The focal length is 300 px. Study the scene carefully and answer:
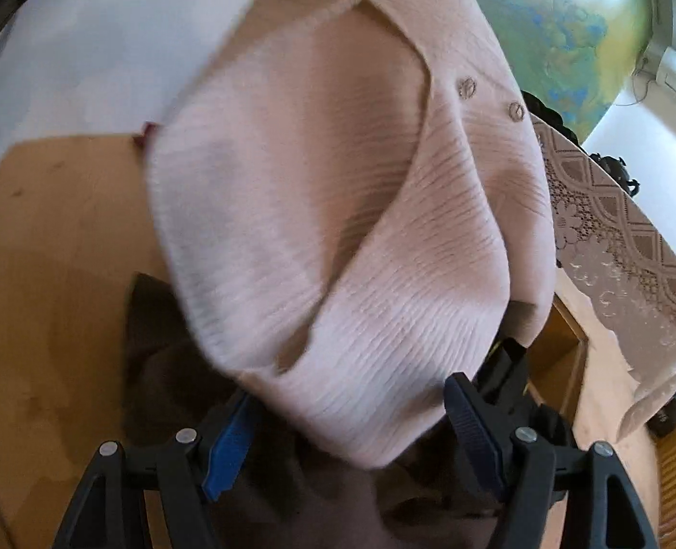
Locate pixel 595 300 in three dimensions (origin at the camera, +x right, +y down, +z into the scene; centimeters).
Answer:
(34.1, 2.8, 28.5)

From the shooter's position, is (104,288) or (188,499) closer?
(188,499)

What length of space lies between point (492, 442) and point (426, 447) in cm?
9.4

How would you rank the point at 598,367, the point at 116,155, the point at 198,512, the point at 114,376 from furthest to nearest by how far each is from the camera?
the point at 598,367 → the point at 116,155 → the point at 114,376 → the point at 198,512

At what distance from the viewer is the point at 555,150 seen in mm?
313

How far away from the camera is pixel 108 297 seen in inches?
6.79

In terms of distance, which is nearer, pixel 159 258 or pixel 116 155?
pixel 159 258

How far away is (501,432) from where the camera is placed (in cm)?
6.6

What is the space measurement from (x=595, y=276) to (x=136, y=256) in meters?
0.515

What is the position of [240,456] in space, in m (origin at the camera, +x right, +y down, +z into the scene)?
(-0.031, 0.055, 0.076)

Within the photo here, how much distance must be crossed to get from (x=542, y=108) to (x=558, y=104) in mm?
755

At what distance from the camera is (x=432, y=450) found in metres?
0.140

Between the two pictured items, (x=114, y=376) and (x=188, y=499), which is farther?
(x=114, y=376)

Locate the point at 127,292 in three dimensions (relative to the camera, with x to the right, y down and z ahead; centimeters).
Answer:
(-16.0, 1.1, 18.5)

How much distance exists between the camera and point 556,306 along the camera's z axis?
81.1 cm

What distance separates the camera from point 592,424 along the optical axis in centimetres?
35.8

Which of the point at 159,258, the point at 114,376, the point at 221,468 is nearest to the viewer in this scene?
the point at 221,468

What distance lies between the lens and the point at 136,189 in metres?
0.265

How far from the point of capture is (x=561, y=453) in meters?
0.055

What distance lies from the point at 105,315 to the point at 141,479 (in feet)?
0.523

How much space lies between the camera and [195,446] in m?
0.065

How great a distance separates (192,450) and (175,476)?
1.1 cm

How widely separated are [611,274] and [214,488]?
0.445 m
